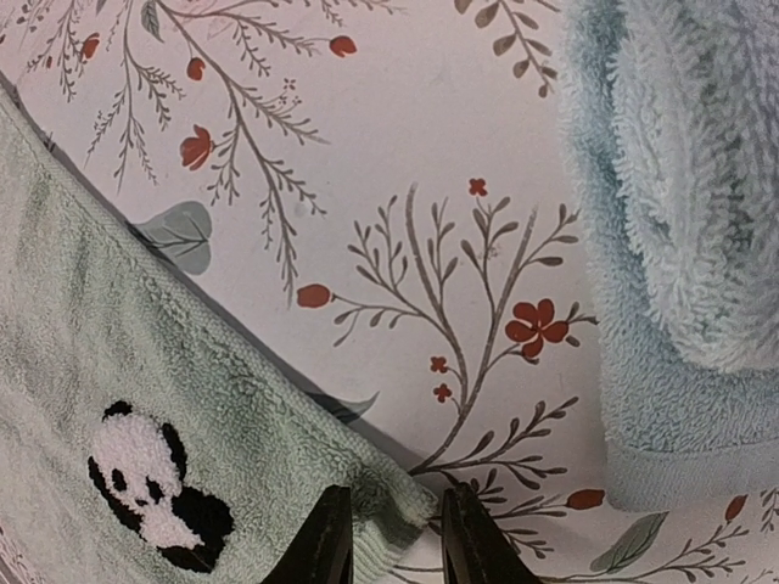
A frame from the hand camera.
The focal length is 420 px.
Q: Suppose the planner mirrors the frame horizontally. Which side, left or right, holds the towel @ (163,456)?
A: right
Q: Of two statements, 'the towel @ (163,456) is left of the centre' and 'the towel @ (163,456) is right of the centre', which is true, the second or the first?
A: the first
